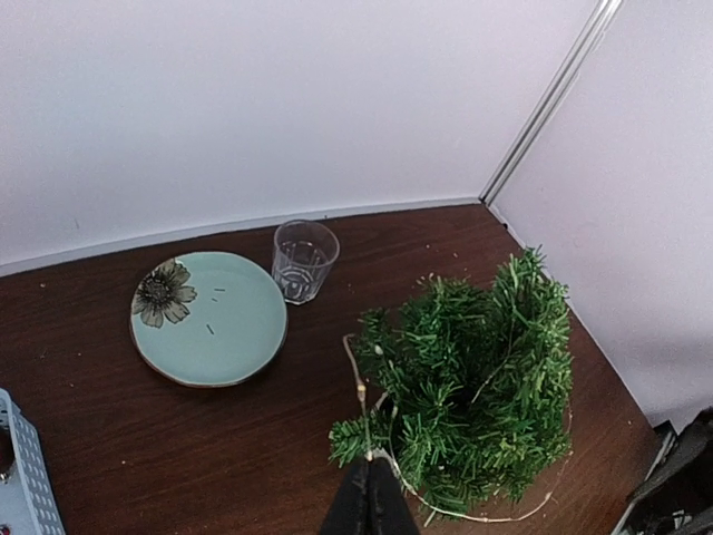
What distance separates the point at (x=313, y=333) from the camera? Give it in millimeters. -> 487 millimeters.
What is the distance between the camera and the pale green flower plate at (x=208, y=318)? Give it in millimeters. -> 436 millimeters.
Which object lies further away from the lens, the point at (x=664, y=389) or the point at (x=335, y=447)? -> The point at (x=664, y=389).
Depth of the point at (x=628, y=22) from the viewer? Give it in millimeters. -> 512 millimeters.
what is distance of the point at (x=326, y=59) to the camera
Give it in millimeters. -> 440 millimeters.
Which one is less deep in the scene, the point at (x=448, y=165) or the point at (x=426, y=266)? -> The point at (x=426, y=266).
